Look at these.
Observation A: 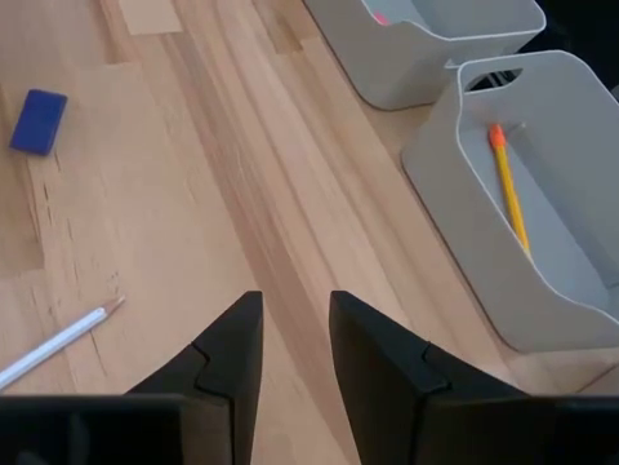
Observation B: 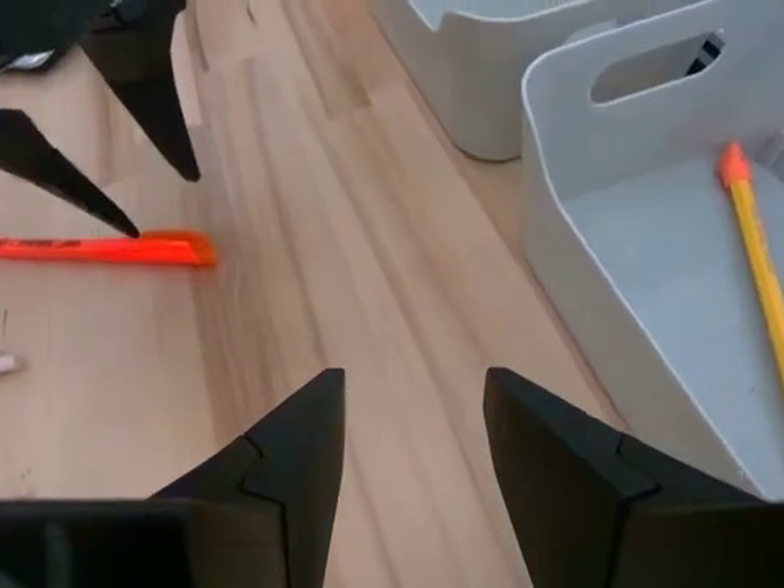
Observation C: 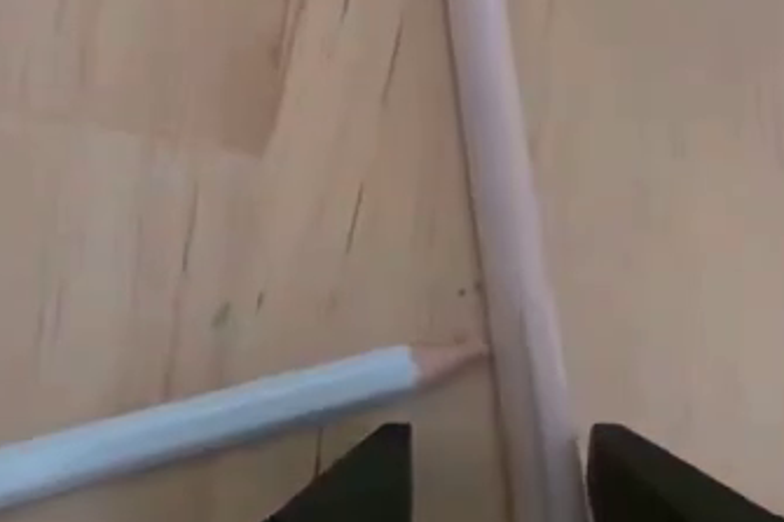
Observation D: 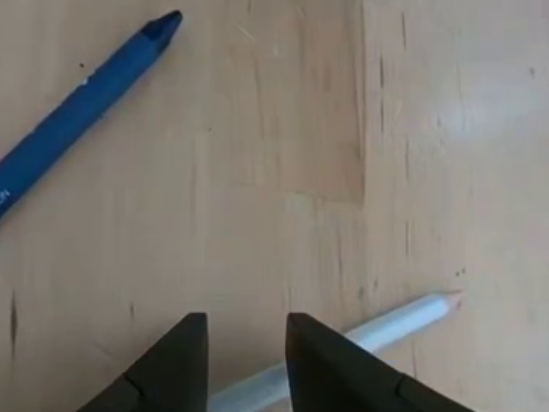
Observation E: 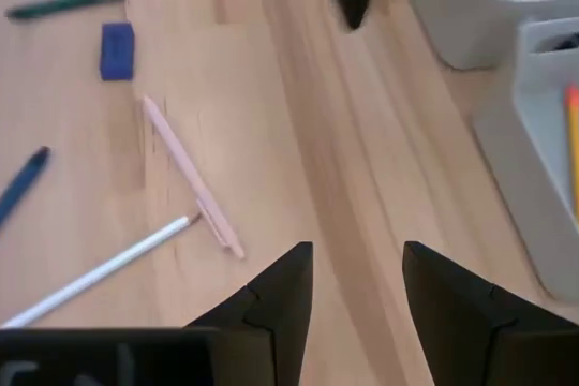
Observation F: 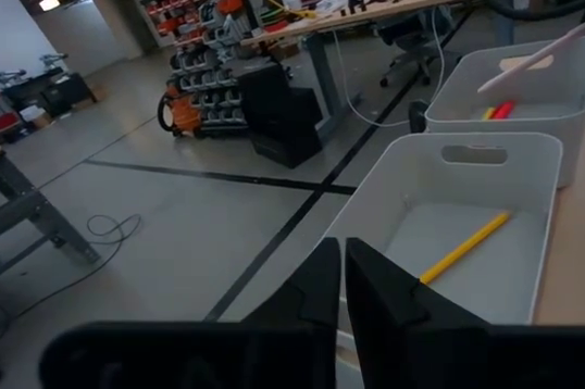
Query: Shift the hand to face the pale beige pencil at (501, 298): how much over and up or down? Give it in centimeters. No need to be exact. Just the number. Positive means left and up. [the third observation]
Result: (0, 2)
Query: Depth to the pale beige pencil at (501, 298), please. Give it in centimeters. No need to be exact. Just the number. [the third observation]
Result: 11
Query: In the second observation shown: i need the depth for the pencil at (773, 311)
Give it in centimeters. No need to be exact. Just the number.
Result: 20
